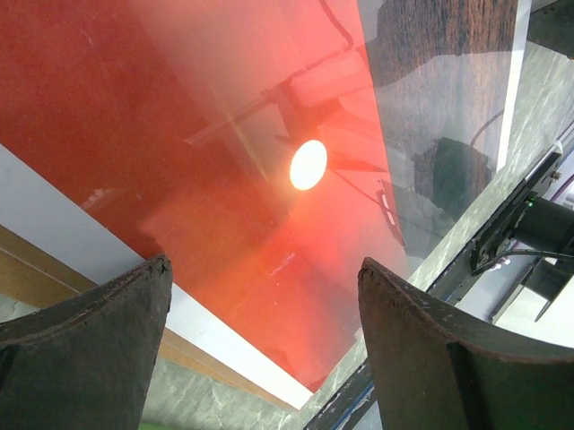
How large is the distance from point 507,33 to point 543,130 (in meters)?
0.243

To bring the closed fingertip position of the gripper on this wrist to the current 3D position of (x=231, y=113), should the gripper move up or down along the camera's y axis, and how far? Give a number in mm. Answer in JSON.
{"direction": "up", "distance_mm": 55}

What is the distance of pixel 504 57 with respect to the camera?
26.9cm

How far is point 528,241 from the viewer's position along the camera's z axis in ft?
1.608

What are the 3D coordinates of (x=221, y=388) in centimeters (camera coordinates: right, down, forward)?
(-3.9, 10.3, 22.7)

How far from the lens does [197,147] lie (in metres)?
0.135

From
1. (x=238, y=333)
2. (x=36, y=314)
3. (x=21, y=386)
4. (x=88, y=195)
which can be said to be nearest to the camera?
(x=21, y=386)

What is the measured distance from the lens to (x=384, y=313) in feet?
0.360

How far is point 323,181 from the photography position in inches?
7.66

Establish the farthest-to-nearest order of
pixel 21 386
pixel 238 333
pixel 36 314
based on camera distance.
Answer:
pixel 238 333 → pixel 36 314 → pixel 21 386

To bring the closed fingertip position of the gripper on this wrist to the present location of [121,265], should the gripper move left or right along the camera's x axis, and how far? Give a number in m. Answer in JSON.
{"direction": "left", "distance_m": 0.050}

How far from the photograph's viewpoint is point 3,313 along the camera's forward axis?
11.7 centimetres

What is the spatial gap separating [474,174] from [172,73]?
11.71 inches

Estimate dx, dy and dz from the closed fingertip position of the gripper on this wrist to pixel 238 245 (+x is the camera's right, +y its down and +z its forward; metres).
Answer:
(-0.013, -0.005, 0.024)

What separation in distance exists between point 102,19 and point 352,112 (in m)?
0.117

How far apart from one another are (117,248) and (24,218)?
0.032m

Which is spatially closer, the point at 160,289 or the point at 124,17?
the point at 124,17

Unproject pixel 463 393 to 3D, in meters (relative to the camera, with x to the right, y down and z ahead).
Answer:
(0.029, 0.029, 0.063)

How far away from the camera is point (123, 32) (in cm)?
10.2

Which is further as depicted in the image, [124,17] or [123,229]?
[123,229]

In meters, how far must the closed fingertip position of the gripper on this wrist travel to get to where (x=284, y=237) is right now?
0.046

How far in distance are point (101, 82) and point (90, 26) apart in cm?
1.4

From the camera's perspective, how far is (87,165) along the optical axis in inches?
4.40

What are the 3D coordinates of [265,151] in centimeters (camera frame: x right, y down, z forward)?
(-0.9, -2.6, 15.8)

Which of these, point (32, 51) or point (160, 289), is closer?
point (32, 51)

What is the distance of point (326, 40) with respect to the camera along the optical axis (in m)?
0.154

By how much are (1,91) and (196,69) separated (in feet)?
0.175
